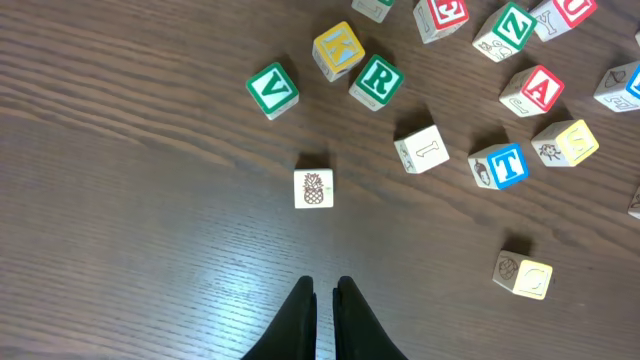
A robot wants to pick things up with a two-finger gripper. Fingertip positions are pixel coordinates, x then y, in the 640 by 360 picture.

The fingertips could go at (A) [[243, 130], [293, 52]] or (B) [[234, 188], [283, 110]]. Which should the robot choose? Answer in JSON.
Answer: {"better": "A", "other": "finger_hits_object"}

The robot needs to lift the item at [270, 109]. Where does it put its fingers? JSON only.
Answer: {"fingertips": [[247, 113], [300, 77]]}

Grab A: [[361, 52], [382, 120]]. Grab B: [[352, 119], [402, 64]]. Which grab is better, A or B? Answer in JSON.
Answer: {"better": "B", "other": "blocked"}

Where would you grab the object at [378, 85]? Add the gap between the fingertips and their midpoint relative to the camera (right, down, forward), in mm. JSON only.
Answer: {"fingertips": [[354, 118], [390, 55]], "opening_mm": 61, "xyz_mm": [42, -79, 274]}

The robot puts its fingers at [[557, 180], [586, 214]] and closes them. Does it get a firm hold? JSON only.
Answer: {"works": false, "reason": "misses"}

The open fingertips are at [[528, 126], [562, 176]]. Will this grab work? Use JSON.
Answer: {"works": true}

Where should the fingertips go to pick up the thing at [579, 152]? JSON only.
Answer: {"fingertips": [[531, 133], [560, 169]]}

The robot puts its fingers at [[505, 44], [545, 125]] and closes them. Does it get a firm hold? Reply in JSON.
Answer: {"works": false, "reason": "blocked"}

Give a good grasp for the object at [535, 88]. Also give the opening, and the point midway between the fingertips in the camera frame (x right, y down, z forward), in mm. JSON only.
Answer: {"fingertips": [[483, 73], [566, 97]], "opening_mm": 81, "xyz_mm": [181, -84, 286]}

